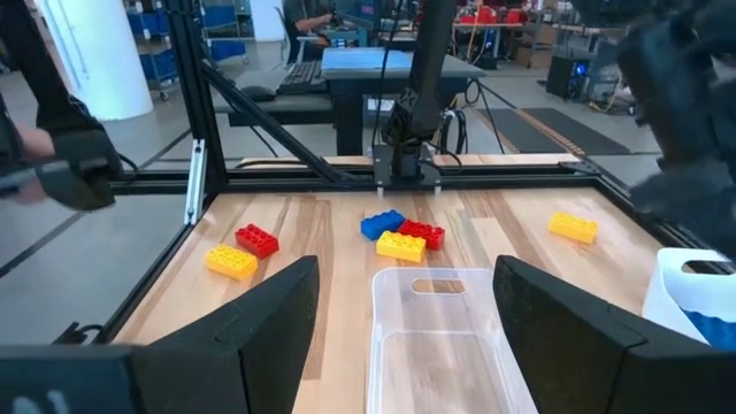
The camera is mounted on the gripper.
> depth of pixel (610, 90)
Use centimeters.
475
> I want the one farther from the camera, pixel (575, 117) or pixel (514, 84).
pixel (514, 84)
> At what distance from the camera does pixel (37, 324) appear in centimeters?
146
